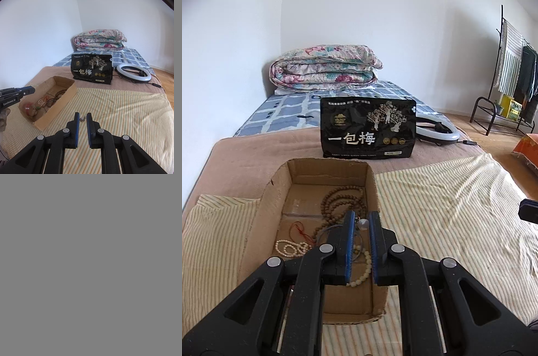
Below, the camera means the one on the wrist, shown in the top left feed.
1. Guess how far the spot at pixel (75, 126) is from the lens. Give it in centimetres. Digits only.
8.2
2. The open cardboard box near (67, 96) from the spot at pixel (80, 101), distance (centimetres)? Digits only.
6.1
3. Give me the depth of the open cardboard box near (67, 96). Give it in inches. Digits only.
12.9
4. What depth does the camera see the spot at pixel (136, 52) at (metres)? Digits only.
1.048
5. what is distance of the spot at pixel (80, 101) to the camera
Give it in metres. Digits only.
0.345
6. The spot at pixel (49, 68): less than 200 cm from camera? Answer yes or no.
Yes.
